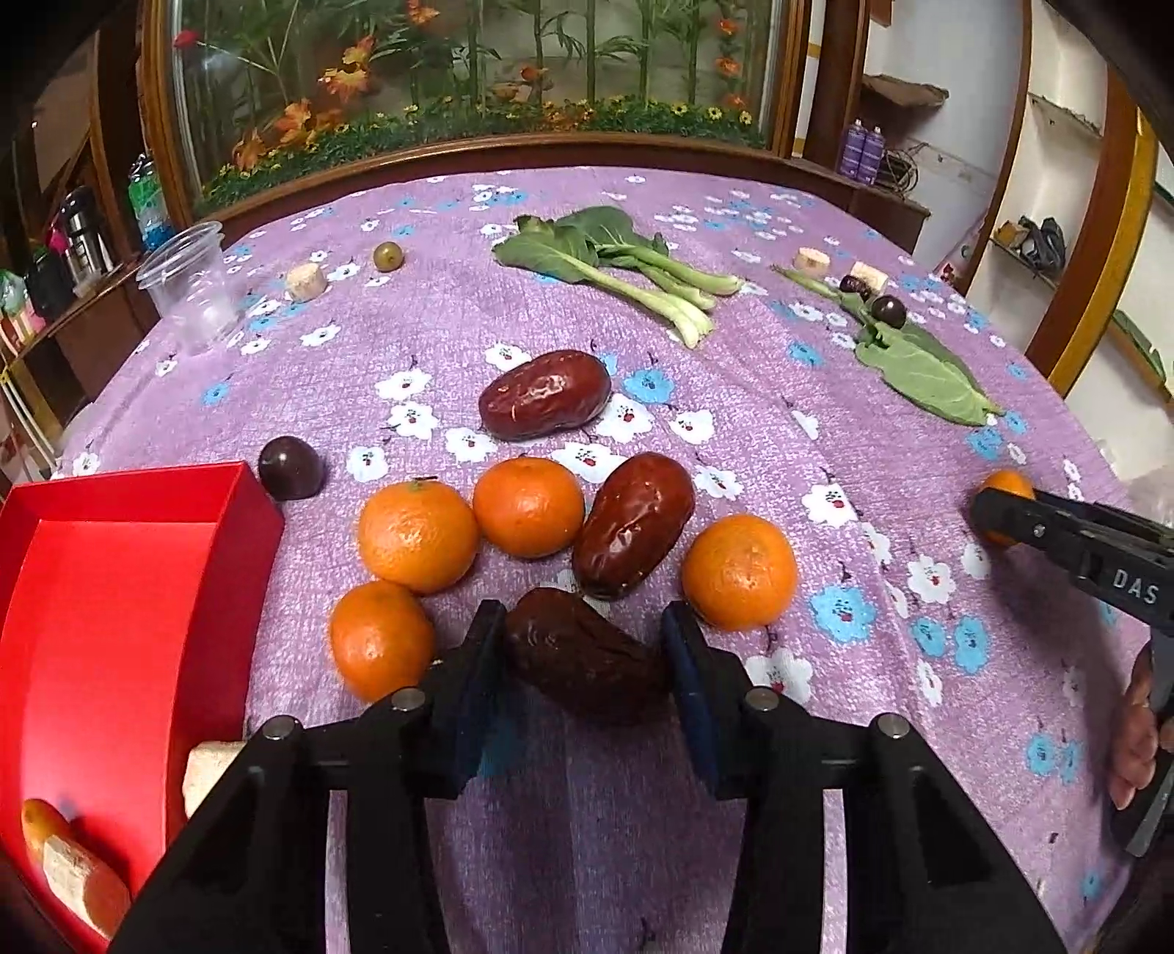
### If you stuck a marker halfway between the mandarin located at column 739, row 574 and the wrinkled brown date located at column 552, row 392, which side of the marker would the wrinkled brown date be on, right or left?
left

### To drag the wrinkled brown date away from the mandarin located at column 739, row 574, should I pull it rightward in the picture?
no

